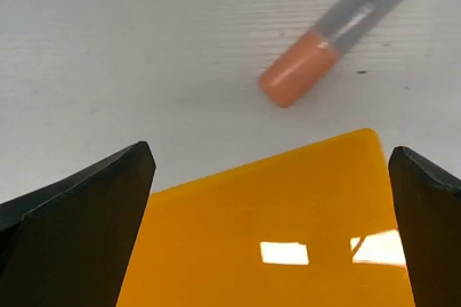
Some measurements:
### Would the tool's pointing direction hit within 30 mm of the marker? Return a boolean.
false

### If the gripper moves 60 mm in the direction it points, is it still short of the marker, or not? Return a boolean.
true

